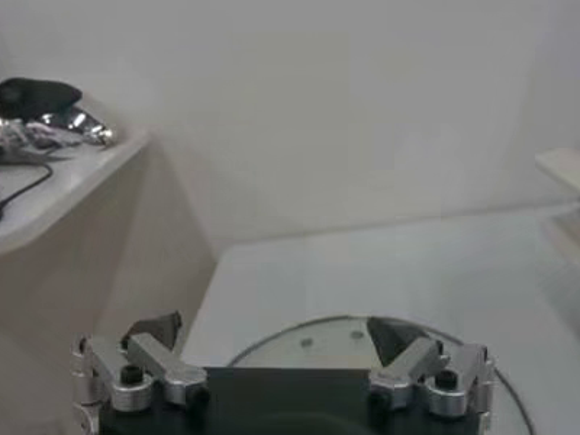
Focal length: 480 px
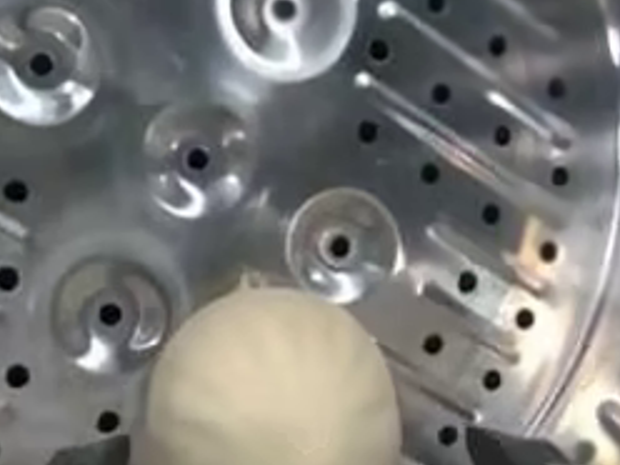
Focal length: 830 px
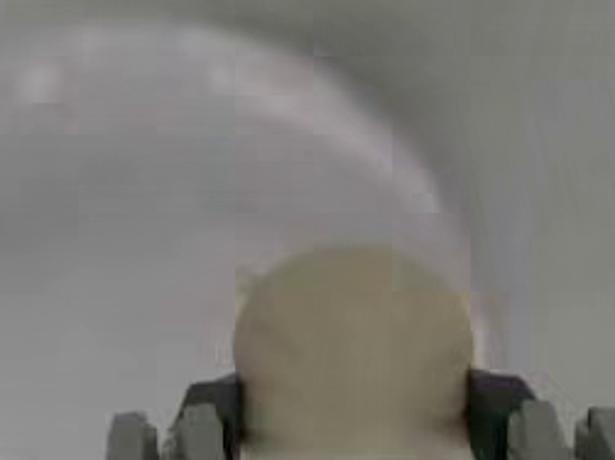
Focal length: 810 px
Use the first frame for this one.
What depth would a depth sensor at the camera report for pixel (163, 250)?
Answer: About 77.1 cm.
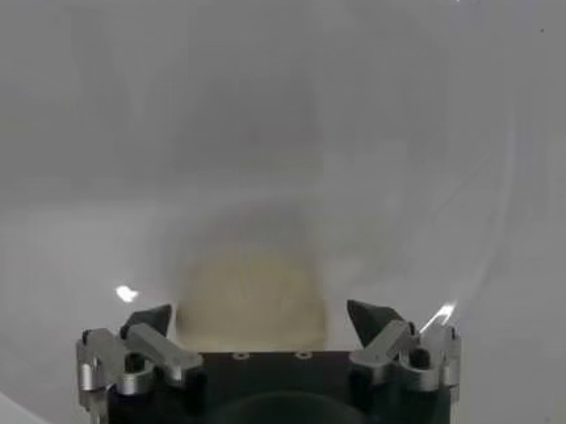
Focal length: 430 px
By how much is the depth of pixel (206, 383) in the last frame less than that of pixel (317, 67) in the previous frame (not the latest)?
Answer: 24.4 cm.
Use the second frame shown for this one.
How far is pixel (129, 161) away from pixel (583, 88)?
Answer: About 14.7 cm.
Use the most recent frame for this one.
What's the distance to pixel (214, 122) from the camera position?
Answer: About 22.3 cm.
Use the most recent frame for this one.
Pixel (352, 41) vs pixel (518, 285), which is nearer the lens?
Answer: Pixel (352, 41).
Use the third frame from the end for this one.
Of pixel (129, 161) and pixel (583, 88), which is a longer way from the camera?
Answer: Pixel (583, 88).
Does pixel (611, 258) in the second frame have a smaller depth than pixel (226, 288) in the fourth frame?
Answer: No.
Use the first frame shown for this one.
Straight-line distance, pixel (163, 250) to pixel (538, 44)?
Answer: About 61.0 cm.
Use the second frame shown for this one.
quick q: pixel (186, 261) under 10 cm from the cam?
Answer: No.
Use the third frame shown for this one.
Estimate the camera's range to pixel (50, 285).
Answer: About 36.1 cm.
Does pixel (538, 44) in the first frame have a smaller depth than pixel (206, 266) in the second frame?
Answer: No.
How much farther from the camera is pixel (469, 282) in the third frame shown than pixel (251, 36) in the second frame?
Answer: 15.2 cm.
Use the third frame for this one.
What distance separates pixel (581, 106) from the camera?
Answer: About 42.1 cm.
